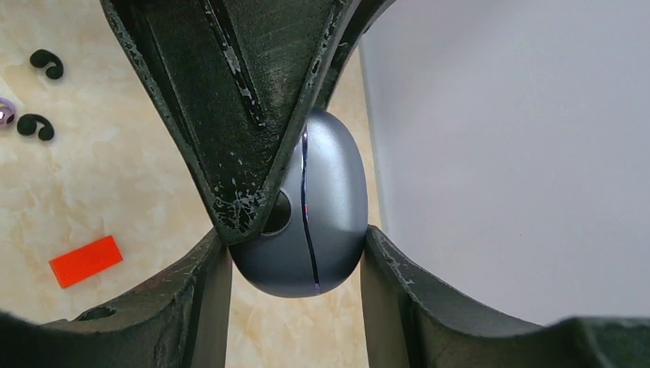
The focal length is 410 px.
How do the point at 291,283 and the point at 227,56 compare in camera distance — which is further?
the point at 291,283

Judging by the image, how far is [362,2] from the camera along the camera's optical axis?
13.9cm

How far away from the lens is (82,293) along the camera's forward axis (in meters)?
0.34

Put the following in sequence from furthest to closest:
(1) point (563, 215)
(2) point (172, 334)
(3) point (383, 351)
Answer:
(1) point (563, 215) → (3) point (383, 351) → (2) point (172, 334)

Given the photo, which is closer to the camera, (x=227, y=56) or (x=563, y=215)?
(x=227, y=56)

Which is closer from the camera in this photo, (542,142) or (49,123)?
(49,123)

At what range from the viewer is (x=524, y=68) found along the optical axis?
52.4 centimetres

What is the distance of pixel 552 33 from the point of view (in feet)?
1.65

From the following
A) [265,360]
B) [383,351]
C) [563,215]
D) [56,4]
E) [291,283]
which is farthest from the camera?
[563,215]

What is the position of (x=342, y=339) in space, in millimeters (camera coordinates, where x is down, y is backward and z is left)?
(203, -534, -23)

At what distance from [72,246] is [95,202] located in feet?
0.14

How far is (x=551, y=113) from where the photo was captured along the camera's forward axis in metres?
0.50

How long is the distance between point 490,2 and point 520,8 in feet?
0.14

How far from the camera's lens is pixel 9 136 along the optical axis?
321mm

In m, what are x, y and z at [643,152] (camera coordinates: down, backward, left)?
(-0.033, -0.436, -0.336)

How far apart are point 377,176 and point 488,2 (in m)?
0.29

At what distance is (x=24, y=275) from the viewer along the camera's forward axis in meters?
0.31

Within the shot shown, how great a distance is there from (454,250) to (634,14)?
0.35 metres

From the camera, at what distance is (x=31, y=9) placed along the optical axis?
0.35m

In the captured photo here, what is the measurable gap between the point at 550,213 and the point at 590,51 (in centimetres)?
19.2

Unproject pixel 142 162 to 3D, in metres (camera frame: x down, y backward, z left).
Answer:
(-0.021, -0.394, 0.180)

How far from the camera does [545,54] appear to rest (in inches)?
19.94

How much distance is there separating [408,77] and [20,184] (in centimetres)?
52.9
